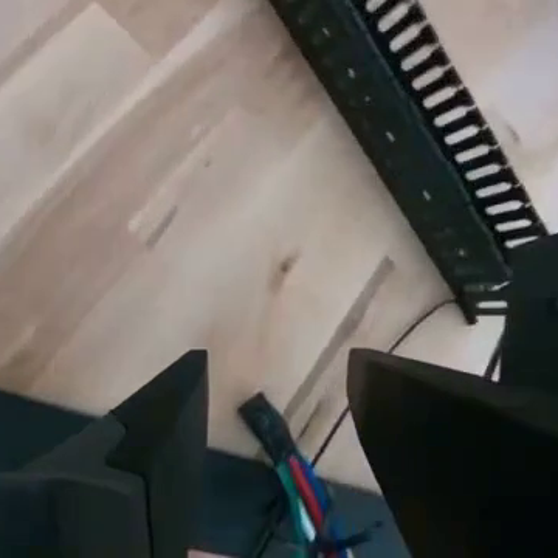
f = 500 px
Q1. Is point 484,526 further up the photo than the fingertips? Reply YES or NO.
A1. NO

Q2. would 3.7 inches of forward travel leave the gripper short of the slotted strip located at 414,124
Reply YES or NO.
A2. YES

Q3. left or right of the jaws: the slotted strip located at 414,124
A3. right

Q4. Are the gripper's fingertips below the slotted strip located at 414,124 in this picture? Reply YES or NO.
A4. YES

